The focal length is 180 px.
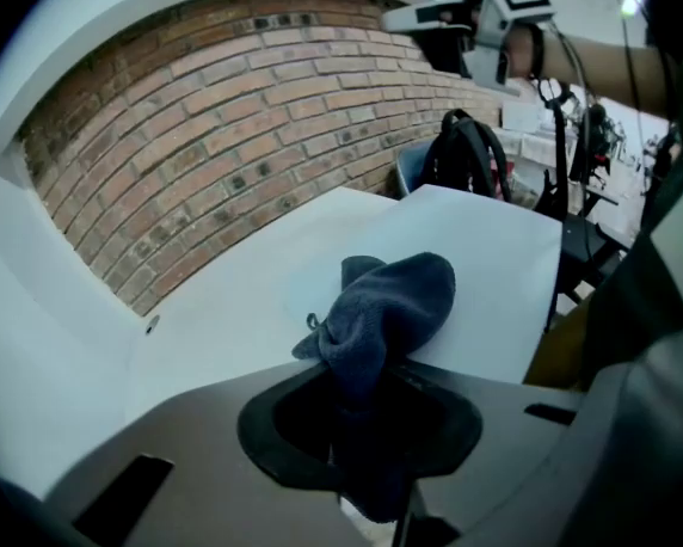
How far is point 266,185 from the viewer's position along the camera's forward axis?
46.2 centimetres

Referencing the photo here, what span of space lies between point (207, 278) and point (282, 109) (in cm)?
49.1

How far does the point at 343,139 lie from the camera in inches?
19.67

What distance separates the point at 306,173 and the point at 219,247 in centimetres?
33.8

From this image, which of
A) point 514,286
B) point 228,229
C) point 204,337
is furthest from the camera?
point 228,229

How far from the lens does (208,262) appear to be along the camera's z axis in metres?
0.469

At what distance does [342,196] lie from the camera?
506 millimetres

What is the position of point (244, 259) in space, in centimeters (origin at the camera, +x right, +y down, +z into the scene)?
(-24.0, -3.4, 41.8)

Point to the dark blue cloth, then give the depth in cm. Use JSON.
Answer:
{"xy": [389, 307], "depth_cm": 8.7}

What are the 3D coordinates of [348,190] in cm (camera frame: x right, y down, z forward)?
(1.9, -25.7, 52.7)

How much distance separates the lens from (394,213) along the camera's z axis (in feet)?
0.858

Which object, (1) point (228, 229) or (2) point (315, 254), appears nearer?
(2) point (315, 254)

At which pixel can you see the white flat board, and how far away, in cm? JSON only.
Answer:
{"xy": [491, 266], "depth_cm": 15.0}

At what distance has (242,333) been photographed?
0.265 meters

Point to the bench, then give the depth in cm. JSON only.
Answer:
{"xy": [217, 314], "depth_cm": 31.4}

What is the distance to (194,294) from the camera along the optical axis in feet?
1.280

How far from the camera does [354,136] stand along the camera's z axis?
0.512 metres

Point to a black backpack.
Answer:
(467, 159)

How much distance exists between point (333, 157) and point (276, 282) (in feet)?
1.455

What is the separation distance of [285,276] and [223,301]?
14.8 centimetres

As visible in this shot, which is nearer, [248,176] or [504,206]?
[504,206]
